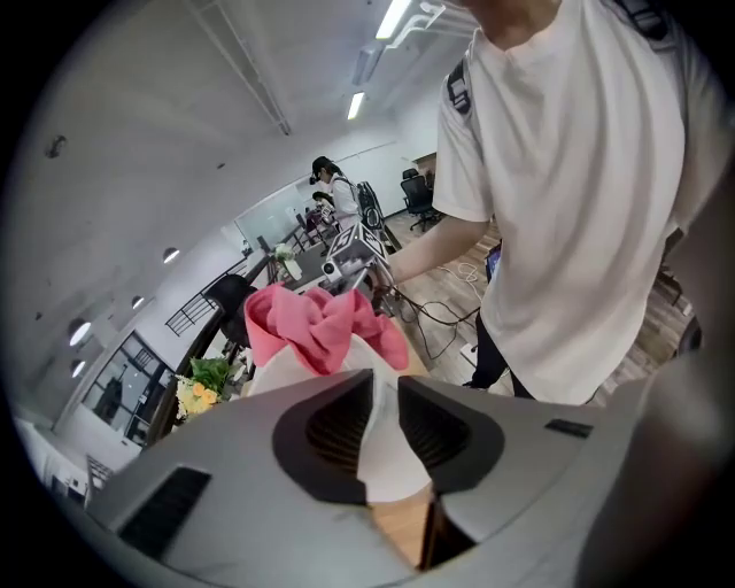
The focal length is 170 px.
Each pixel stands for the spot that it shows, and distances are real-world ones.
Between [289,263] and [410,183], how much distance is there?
3331 millimetres

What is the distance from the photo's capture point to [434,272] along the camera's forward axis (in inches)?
83.10

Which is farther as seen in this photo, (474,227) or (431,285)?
(431,285)

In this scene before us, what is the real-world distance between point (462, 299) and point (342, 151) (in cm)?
455.2

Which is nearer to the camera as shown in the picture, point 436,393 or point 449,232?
point 436,393

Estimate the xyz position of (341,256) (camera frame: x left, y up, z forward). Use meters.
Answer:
(0.057, 0.047, 0.248)

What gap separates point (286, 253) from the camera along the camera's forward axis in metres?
1.352

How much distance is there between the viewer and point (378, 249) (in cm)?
25.7

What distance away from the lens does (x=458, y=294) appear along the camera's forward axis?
5.522 ft

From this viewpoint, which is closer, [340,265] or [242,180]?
[340,265]

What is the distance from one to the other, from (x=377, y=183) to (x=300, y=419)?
5196mm

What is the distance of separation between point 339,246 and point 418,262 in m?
0.167

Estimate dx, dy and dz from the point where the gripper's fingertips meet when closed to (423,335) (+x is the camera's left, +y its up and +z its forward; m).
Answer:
(-0.371, -0.369, 1.363)

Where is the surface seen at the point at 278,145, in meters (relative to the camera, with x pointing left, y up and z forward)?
(2.445, 3.441, 3.068)

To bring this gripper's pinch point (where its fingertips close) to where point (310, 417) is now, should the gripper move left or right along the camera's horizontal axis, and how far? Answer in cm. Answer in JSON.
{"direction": "left", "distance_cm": 3.6}

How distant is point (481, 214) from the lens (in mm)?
270

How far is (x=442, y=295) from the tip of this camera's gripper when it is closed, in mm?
1786

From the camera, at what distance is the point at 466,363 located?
1114 mm

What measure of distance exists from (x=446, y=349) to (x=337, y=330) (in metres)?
1.355

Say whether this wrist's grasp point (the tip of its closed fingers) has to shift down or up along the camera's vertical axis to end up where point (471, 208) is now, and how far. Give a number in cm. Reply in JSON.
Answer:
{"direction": "up", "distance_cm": 19.5}

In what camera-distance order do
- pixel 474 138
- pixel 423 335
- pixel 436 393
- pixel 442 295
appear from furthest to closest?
pixel 442 295
pixel 423 335
pixel 474 138
pixel 436 393

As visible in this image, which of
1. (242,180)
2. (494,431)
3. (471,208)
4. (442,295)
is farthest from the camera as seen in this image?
(242,180)

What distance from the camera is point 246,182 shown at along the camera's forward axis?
318.9cm

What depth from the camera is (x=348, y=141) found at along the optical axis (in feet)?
11.868

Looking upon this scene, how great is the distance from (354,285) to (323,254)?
1.726 meters

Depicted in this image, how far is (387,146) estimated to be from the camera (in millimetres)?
3937

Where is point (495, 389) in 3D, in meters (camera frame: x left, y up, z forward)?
(-0.767, -0.680, 0.926)
